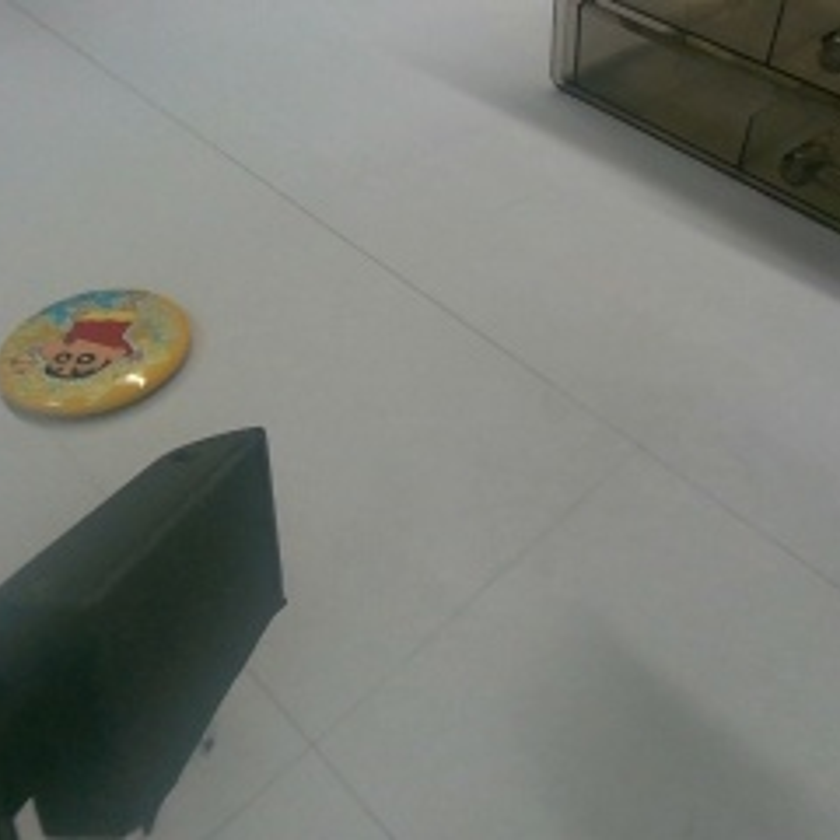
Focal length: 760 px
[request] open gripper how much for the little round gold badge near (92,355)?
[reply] approximately 4.3 cm
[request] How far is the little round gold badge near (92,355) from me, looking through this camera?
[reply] approximately 18.0 cm
